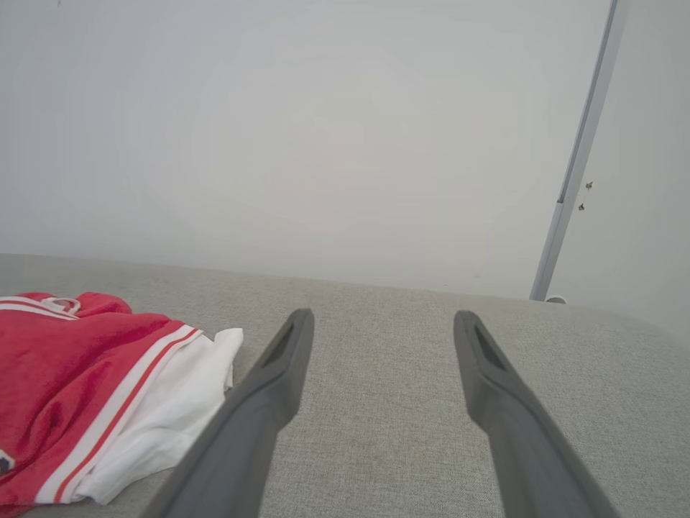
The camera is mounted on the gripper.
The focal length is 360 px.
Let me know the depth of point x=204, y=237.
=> Estimated at 64.5 cm.
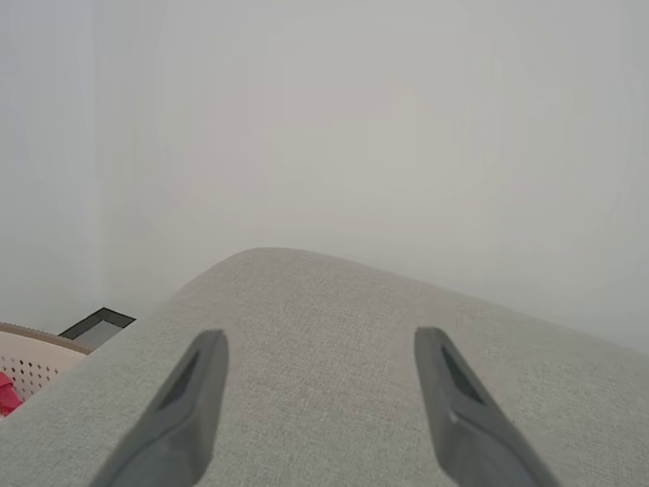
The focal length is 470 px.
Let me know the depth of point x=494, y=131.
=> Estimated at 56.9 cm.
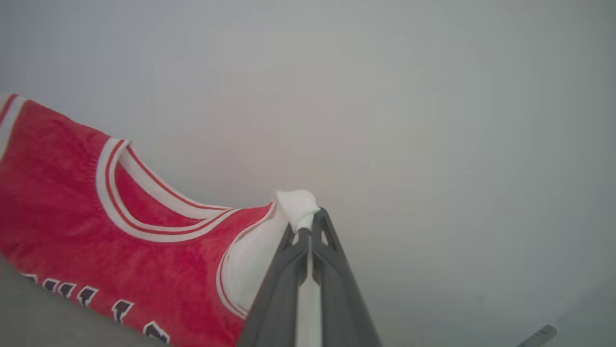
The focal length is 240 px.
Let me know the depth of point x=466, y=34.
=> Estimated at 24.1 cm.
